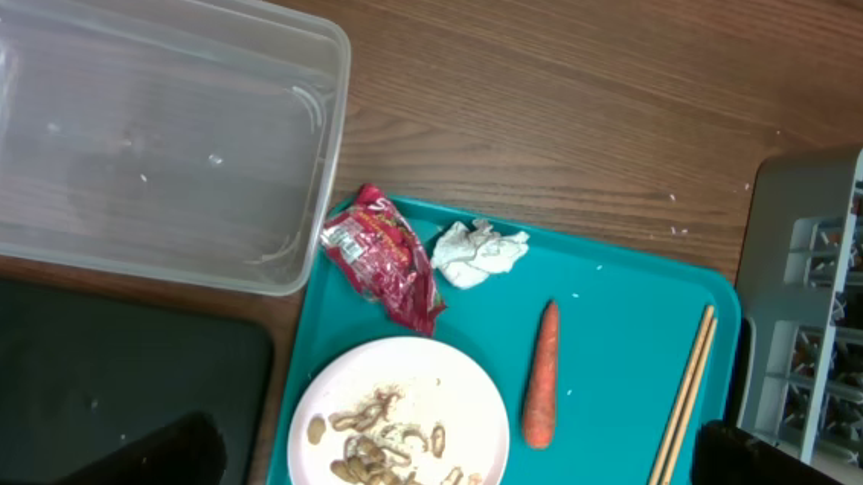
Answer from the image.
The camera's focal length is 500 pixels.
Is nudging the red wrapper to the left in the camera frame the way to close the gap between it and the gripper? No
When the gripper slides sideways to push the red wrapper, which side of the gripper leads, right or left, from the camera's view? Left
